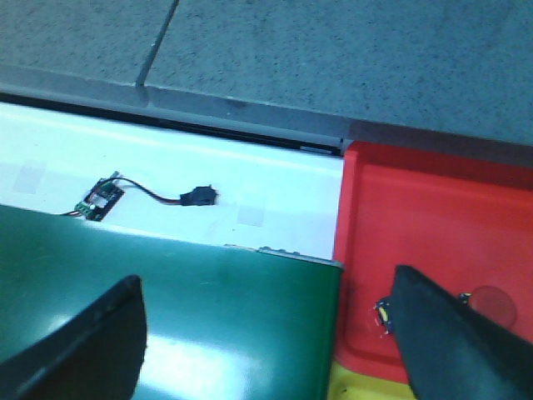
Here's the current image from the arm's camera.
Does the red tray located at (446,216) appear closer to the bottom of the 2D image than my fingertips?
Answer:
No.
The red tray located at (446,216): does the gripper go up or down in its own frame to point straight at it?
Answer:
Down.
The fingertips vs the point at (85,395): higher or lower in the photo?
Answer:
Higher.
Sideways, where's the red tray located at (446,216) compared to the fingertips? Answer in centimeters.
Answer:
Right: 19.9 cm.
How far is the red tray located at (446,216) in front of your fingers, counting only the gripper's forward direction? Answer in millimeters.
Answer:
326 mm.
